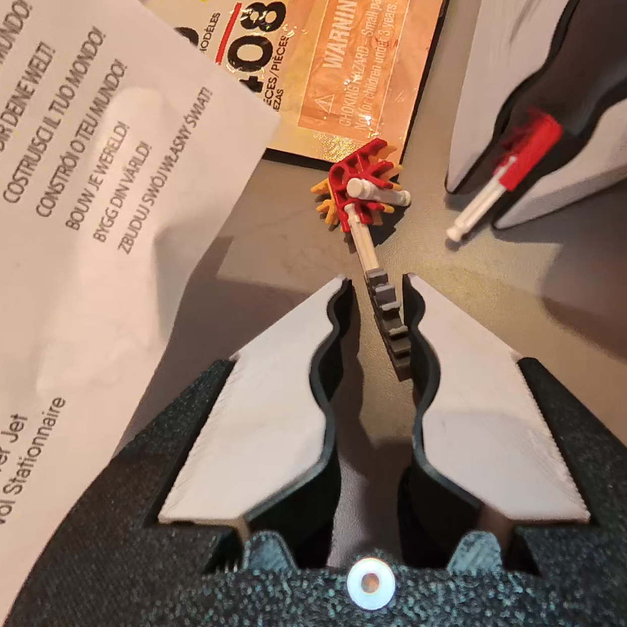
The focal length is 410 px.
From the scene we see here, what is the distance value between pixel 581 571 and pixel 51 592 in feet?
0.233

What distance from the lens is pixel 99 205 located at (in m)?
0.068

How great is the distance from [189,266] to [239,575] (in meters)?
0.051

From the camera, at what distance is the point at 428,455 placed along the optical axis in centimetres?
6.9

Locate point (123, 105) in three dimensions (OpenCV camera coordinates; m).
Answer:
(-0.027, -0.030, 0.067)

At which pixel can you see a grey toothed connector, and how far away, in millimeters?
(388,316), 143 millimeters

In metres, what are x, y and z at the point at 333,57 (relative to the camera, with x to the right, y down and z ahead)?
(0.010, -0.099, 0.162)

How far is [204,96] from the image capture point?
0.235 feet

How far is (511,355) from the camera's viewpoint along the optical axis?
0.089 meters

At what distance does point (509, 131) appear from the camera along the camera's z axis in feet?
0.482

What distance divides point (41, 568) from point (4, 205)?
0.049m

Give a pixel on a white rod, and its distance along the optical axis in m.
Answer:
(364, 242), 0.140 m

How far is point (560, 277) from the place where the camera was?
13.4cm

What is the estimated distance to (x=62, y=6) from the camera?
0.059m

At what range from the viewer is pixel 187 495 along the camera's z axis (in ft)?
0.227

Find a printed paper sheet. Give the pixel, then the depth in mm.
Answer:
(26,153), 61 mm
